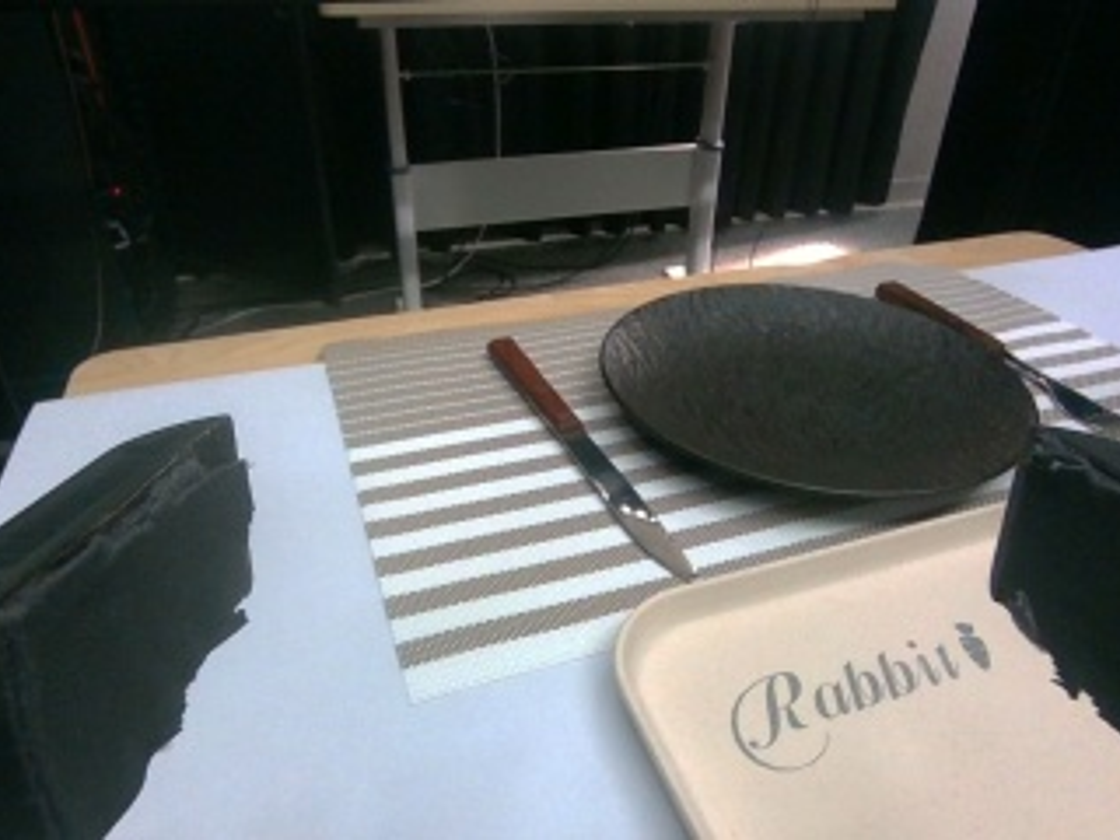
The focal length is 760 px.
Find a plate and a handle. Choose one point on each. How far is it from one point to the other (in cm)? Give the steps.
Plate: pixel (803, 386), depth ≈ 39.3 cm
Handle: pixel (516, 365), depth ≈ 41.0 cm
Gap in the image plane ≈ 15.0 cm
Depth gap = 41.0 - 39.3 = 1.7 cm
Straight-line distance = √(gap in the image plane² + depth gap²) = √(15.0² + 1.7²) = 15.1 cm
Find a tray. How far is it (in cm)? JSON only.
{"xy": [852, 708], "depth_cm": 23.7}
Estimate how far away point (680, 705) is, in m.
0.239
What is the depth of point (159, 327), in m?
1.715
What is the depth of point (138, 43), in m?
1.594
